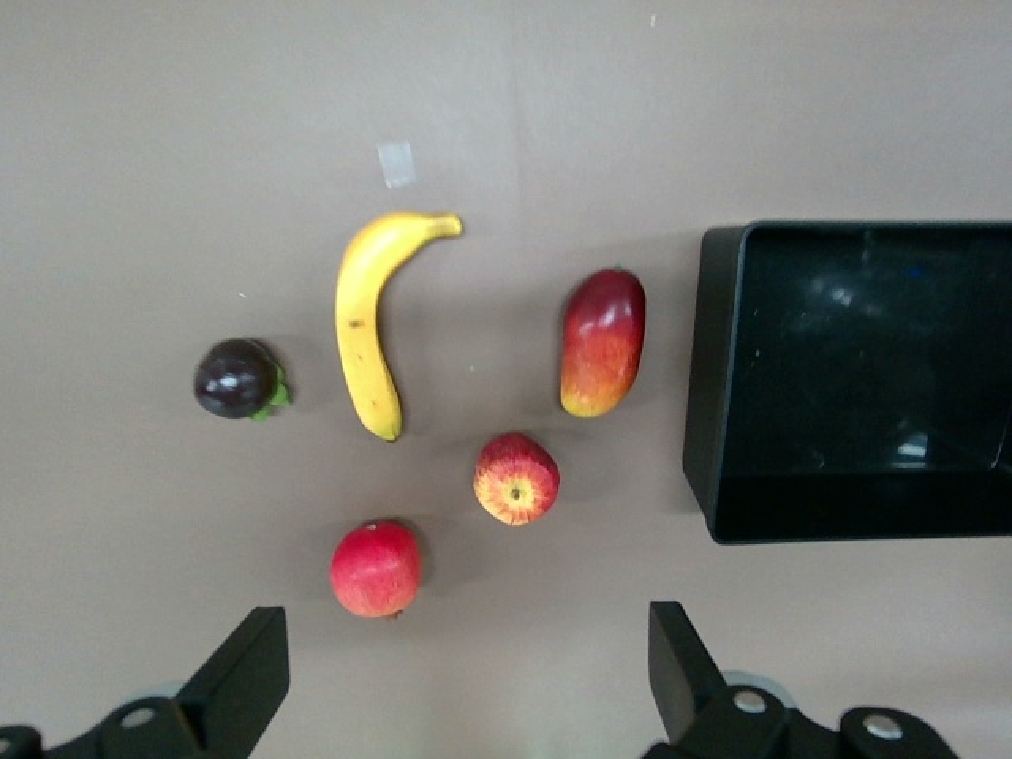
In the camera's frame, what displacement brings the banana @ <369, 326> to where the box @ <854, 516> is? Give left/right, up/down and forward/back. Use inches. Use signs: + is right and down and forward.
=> 15.2, 5.9, 1.0
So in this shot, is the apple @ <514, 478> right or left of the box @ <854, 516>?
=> left
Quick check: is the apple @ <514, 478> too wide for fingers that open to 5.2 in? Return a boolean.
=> false
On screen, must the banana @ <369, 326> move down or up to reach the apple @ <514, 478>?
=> down
